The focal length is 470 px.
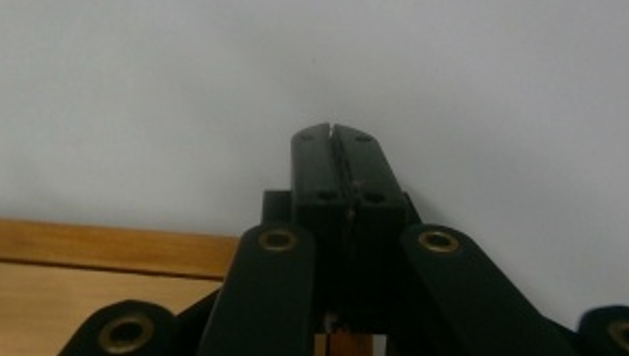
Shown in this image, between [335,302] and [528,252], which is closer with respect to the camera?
[335,302]

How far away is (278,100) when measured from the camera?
0.463 feet

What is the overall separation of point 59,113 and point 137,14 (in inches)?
1.71

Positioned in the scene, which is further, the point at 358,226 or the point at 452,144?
the point at 452,144

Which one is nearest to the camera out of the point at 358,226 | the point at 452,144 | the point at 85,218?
the point at 358,226

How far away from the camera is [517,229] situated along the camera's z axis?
12.9cm

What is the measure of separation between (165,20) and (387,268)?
116mm

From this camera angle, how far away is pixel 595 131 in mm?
143

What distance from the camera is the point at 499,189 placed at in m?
0.134

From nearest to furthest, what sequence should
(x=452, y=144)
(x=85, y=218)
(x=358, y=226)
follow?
(x=358, y=226) < (x=85, y=218) < (x=452, y=144)

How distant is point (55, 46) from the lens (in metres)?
0.145

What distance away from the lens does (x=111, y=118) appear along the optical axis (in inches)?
5.34

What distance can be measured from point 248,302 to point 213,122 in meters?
0.085

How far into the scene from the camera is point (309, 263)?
0.069 meters

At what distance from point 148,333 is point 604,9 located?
17.7cm

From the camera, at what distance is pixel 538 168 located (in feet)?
0.449

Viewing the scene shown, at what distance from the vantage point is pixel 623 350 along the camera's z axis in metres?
0.059

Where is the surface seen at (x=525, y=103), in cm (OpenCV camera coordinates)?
(6.4, -2.3, 14.6)

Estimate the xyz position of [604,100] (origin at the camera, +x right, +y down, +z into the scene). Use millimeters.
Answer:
(88, -24, 148)

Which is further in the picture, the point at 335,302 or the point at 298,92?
the point at 298,92

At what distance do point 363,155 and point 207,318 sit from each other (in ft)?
0.141

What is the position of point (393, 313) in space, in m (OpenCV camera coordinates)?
(0.013, 0.022, 0.079)

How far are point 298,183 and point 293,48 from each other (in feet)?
0.255
